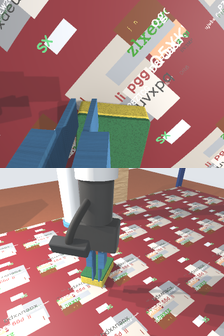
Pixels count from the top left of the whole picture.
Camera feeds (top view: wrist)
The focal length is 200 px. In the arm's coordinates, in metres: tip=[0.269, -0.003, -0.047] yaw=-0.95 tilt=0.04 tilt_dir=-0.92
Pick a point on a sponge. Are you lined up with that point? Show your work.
Sponge: pixel (122, 137)
Spot straight below the gripper: (90, 88)
Offset right in the picture ~ 0.029 m
Offset up in the picture ~ -0.035 m
Picture right, in the arm's axes = (cos(yaw), sin(yaw)) = (cos(-0.95), sin(-0.95)) = (0.582, -0.813)
Picture up, in the arm's axes = (-sin(yaw), cos(yaw)) = (0.813, 0.582)
Move = offset right * picture right + offset up * picture up = 0.029 * (0.582, -0.813) + (-0.035) * (0.813, 0.582) = (-0.012, -0.044) m
New position = tip + move = (0.269, -0.003) + (-0.012, -0.044) = (0.257, -0.047) m
Length of the move = sqrt((-0.012)**2 + (-0.044)**2) = 0.046 m
Lined up (within 0.02 m)? 0.046 >= 0.02, so no
